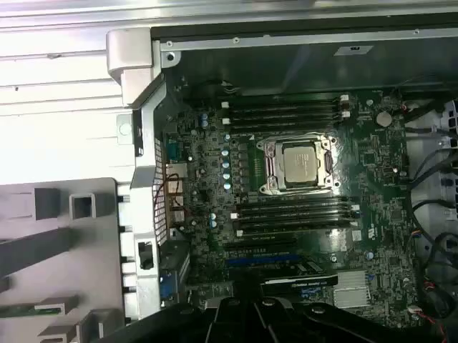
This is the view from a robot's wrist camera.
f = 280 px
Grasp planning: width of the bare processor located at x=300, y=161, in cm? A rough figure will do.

roughly 4 centimeters

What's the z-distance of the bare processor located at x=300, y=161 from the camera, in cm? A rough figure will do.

roughly 35 centimeters

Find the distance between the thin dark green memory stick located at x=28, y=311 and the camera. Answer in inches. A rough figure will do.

roughly 13 inches

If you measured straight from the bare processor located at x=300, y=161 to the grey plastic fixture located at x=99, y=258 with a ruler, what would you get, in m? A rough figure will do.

roughly 0.28 meters

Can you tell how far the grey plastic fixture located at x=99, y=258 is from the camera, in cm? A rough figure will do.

roughly 36 centimeters

